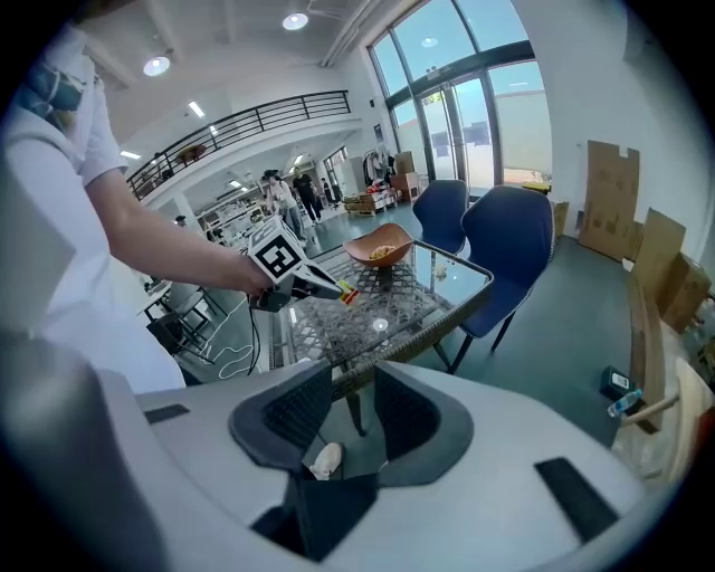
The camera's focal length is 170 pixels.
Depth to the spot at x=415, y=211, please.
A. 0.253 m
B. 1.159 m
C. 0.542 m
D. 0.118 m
B.
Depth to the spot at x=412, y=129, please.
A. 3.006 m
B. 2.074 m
A.
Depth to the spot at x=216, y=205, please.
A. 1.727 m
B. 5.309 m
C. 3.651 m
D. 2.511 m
C.
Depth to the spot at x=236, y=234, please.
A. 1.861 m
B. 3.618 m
B.
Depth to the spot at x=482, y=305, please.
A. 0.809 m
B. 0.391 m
B.
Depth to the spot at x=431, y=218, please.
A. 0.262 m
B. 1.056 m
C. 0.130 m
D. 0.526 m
B.
